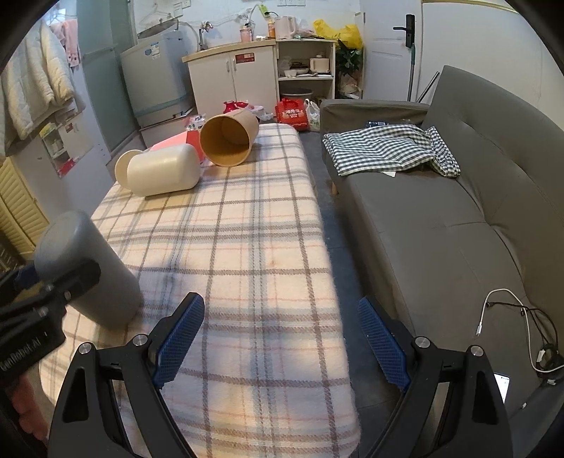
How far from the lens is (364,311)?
0.335 feet

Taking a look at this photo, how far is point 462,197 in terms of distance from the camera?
0.558m

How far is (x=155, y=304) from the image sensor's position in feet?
0.601

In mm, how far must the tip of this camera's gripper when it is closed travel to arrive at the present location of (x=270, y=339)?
57

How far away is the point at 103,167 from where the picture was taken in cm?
107.5

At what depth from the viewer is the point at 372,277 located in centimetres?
52.1

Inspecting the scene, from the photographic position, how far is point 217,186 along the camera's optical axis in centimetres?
30.3

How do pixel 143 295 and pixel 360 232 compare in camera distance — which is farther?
pixel 360 232

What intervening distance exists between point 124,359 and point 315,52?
216.7cm

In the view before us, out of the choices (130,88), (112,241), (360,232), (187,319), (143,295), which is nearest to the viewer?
(187,319)

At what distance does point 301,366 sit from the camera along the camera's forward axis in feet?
0.473

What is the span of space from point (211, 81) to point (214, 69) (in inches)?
4.35

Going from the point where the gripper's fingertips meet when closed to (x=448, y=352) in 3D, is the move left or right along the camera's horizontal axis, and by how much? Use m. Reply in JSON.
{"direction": "right", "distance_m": 0.064}

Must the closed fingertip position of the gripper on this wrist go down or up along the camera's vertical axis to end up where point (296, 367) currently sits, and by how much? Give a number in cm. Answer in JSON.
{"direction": "down", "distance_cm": 6.3}

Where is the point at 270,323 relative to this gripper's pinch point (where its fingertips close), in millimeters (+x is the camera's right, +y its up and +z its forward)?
(-11, -36, 41)

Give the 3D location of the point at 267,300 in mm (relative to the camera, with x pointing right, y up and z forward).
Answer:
(-13, -56, 184)

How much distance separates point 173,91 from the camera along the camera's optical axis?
51.10 inches

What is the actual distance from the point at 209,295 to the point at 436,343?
0.407m

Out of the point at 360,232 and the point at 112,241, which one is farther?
the point at 360,232

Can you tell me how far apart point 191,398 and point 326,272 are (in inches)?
6.50

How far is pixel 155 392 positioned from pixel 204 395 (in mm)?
116

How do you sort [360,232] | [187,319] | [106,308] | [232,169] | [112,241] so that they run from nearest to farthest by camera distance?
[187,319] → [106,308] → [112,241] → [232,169] → [360,232]

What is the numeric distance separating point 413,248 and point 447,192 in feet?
1.097

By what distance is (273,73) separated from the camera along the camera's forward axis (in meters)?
1.369

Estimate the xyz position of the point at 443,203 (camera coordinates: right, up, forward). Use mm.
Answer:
(506, 102, 538)

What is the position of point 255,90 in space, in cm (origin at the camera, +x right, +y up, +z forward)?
(-21.4, 118.9, 146.5)

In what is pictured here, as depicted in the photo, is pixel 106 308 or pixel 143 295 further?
pixel 143 295
